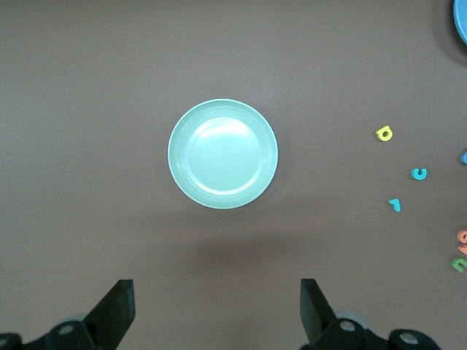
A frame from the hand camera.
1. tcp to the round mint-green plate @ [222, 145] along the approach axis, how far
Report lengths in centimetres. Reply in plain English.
In the gripper's forward direction, the gap from the tips to the round mint-green plate @ [222, 145] measures 36.9 centimetres.
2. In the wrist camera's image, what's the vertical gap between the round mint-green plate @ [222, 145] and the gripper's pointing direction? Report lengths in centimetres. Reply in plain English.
Looking through the wrist camera, the vertical separation between the gripper's forward line and the round mint-green plate @ [222, 145] is 9.1 centimetres up.
